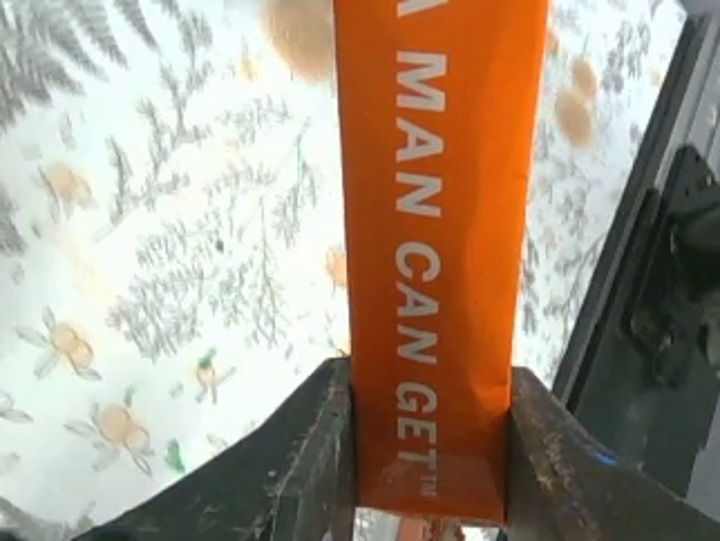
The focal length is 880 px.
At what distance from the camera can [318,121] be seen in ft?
1.42

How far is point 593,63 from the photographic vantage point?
0.61 m

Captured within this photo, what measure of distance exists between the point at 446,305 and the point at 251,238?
27.7 centimetres

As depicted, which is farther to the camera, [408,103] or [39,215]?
[39,215]

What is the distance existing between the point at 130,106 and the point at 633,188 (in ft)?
1.24

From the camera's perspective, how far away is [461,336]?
0.12 m

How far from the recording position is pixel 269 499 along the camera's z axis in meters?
0.09

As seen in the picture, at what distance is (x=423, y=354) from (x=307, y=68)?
33.1cm

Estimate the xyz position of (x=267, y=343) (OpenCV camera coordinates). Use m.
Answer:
(-0.039, 0.031, 0.384)

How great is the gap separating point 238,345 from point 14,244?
97mm

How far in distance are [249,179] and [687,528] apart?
340mm

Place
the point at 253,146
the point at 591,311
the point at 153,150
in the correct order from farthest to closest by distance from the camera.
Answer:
the point at 591,311
the point at 253,146
the point at 153,150

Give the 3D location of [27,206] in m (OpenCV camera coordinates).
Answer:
(-0.121, -0.023, 0.332)

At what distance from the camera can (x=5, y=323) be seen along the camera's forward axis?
12.47 inches

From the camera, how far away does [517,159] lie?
0.361ft

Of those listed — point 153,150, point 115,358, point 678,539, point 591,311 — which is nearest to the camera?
point 678,539

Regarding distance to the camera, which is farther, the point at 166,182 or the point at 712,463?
the point at 712,463

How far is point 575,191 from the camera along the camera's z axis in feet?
1.85

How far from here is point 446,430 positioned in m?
0.13

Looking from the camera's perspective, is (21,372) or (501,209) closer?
(501,209)

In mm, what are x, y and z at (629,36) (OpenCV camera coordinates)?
(208, -180, 660)

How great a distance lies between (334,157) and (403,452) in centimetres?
30.9

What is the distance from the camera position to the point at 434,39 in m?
0.10
